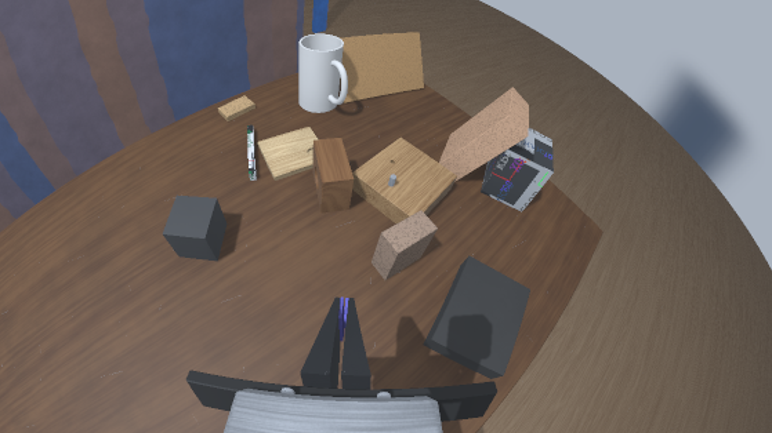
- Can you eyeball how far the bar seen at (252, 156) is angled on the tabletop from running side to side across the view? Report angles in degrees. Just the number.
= 72
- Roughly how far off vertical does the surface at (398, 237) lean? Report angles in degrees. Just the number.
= 89
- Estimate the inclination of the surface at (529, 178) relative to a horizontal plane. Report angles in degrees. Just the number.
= 90
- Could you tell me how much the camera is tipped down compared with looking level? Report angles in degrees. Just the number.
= 54
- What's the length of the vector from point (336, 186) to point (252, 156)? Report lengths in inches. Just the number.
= 6
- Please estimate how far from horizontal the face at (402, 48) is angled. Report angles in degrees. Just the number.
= 61
